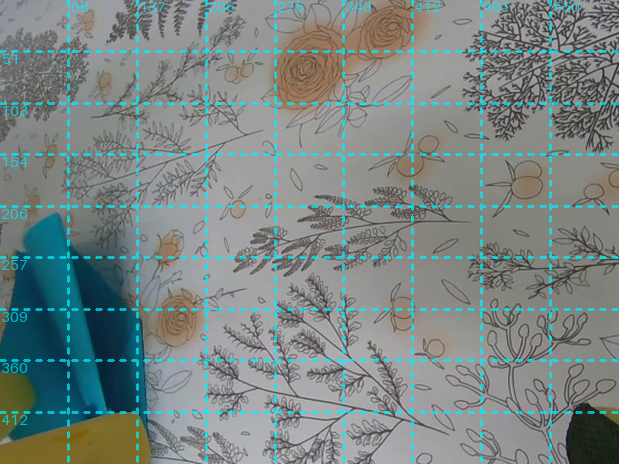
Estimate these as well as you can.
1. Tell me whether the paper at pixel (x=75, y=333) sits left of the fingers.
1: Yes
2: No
1
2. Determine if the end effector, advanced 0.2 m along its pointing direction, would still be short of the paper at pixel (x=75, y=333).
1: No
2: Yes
1
